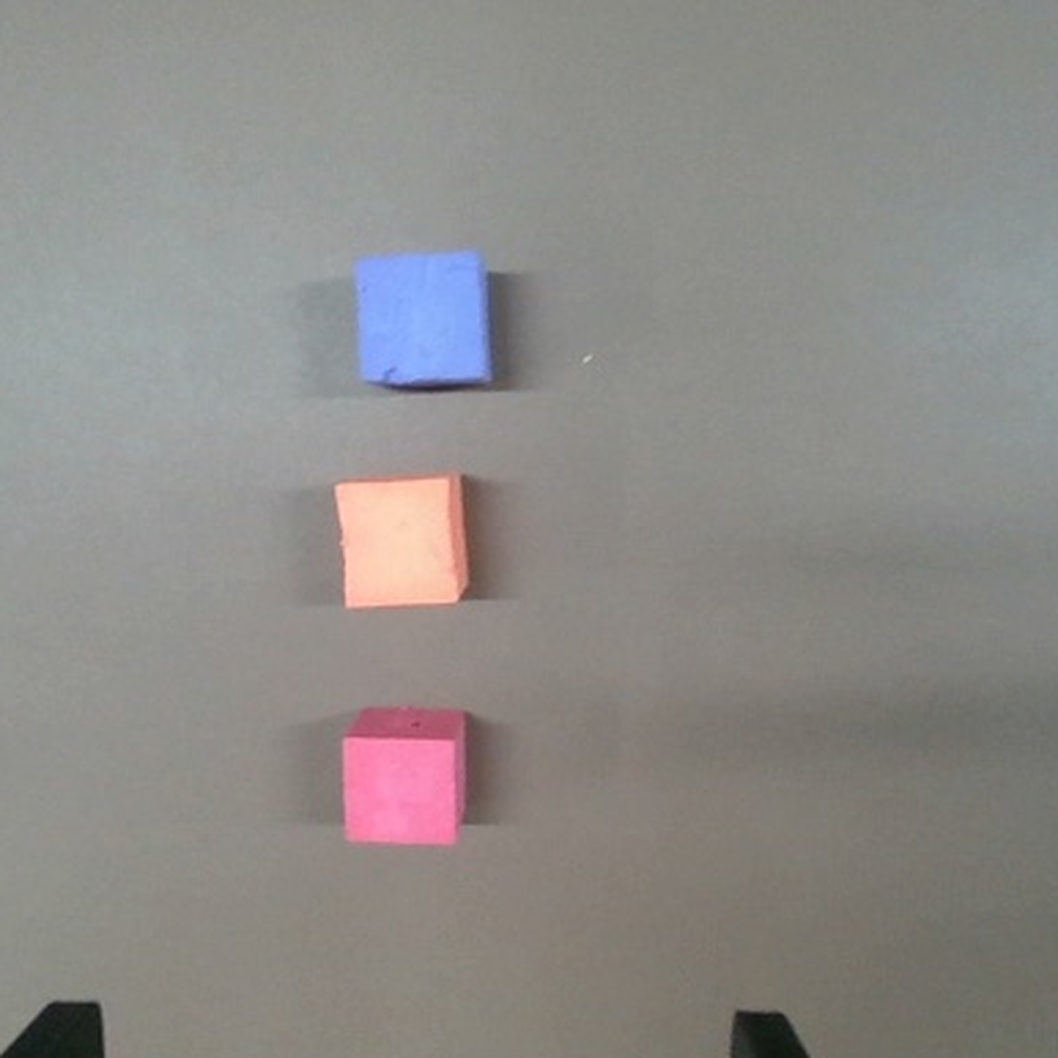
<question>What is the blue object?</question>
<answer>A small cube-shaped block</answer>
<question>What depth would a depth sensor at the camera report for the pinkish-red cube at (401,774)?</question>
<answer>22 in</answer>
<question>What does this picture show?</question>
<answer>Three colored cubes are lined up on a plain gray surface, with dark gripper tips at the bottom edge.</answer>
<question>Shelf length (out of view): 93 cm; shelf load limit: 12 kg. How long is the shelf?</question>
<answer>The shelf is 93 cm long.</answer>
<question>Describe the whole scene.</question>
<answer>A blue cube, a light orange cube and a pink cube sit in a rough column on a smooth gray surface, left of center. Soft shadows fall beside each one. Two dark gripper tips poke in at the bottom of the view.</answer>
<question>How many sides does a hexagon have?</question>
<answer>A hexagon has six sides.</answer>
